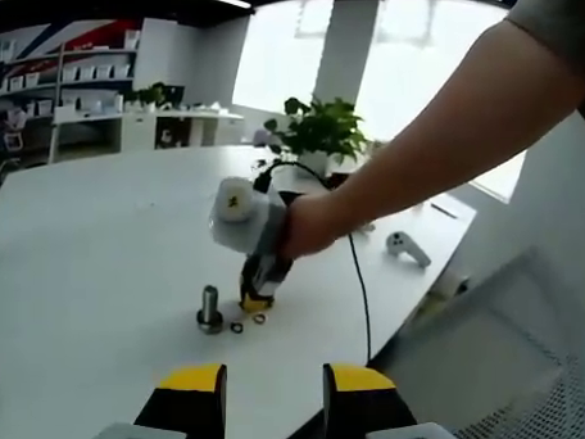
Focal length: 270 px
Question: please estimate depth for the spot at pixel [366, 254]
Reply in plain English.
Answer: Somewhere near 0.643 m.

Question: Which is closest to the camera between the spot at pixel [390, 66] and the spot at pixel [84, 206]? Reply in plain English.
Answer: Looks like the spot at pixel [84, 206].

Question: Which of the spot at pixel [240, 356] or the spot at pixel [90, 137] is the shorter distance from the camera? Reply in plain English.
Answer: Looks like the spot at pixel [240, 356].

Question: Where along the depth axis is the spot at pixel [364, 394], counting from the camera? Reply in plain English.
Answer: 0.080 m from the camera.

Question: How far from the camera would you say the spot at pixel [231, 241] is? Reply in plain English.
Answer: Depth: 0.284 m.

